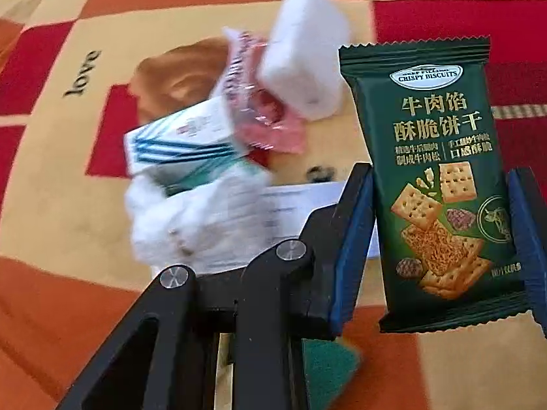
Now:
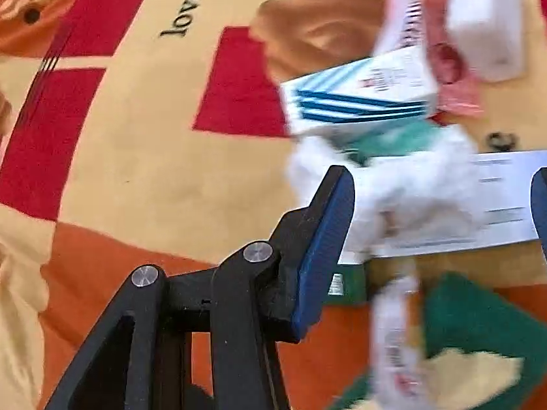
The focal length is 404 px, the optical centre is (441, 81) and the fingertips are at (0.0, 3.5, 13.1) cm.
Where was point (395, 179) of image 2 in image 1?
[175, 208]
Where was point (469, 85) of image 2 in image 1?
[294, 124]
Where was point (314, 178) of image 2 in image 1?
[135, 208]
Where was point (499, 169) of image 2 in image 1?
[293, 199]
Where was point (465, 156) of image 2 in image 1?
[236, 188]
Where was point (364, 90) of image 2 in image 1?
[180, 136]
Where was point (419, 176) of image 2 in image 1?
[191, 206]
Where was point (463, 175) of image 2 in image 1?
[228, 205]
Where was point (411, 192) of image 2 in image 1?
[185, 219]
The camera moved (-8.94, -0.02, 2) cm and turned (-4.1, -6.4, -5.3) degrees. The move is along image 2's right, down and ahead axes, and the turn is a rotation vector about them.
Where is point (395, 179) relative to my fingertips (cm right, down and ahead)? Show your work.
In image 1: (175, 208)
Lens distortion: too large to triangulate
Estimated depth ≈ 14.4 cm
Right of the camera = (x - centre x) · depth / focal length = (395 - 441) · 14.4 / 404 = -1.6 cm
Down from the camera = (y - centre y) · depth / focal length = (179 - 81) · 14.4 / 404 = 3.5 cm
Offset = (right, down, depth) - fingertips = (-1.6, 3.5, 14.4) - (0.0, 3.5, 13.1) = (-1.6, 0.0, 1.3) cm
Would the fingertips close on that exact spot? maybe
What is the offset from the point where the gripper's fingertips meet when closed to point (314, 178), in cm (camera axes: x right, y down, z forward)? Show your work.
In image 1: (135, 208)
Lens distortion: too large to triangulate
Estimated depth ≈ 15.2 cm
Right of the camera ≈ -5.1 cm
Down from the camera ≈ 3.9 cm
Offset = (right, down, depth) - fingertips = (-5.1, 3.9, 15.2) - (0.0, 3.5, 13.1) = (-5.1, 0.4, 2.1) cm
Would the fingertips close on that exact spot? no
